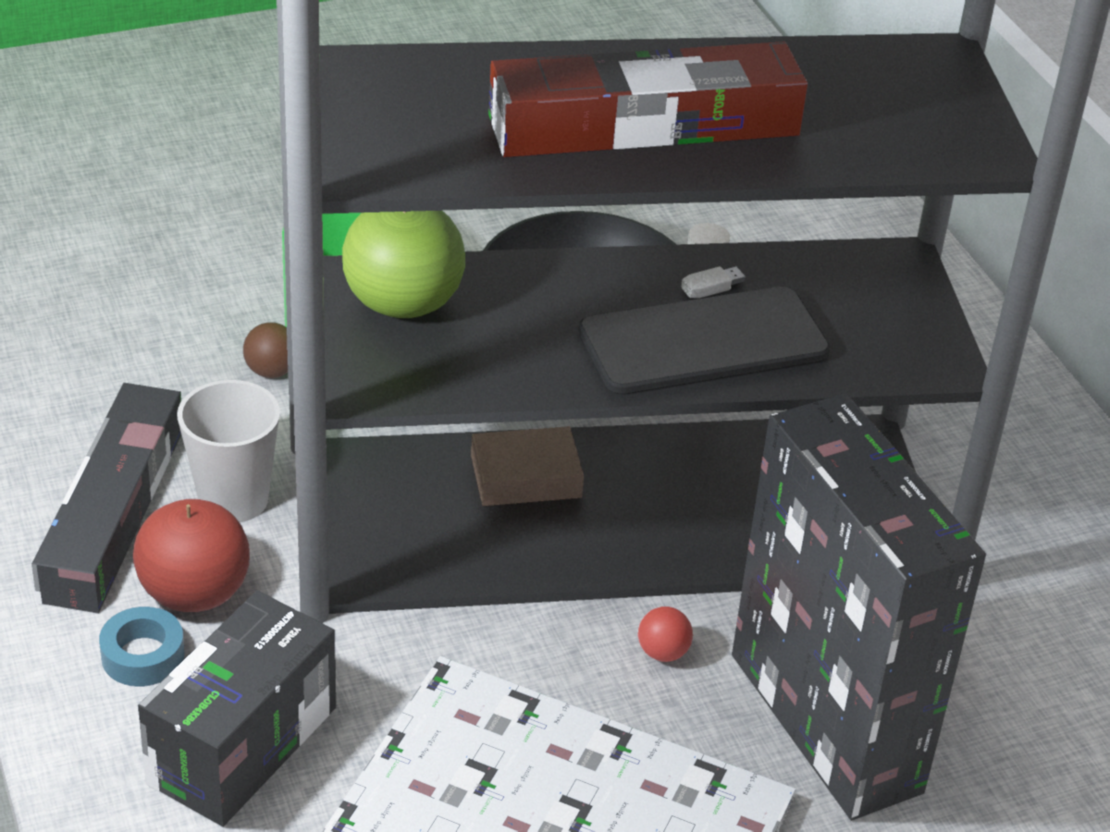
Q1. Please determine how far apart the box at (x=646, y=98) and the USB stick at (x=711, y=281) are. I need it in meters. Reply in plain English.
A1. 0.22 m

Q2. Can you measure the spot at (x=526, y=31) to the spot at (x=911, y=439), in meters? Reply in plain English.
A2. About 0.63 m.

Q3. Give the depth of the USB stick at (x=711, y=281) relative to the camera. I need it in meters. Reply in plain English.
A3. Close to 1.49 m.

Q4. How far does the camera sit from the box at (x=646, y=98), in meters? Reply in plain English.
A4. I'd estimate 1.30 m.

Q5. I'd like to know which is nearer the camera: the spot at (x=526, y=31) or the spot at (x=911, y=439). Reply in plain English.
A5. Should be the spot at (x=911, y=439).

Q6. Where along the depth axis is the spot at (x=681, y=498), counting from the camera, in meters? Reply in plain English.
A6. About 1.59 m from the camera.

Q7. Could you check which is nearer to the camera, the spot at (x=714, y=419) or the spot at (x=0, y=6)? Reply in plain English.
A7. The spot at (x=714, y=419) is closest.

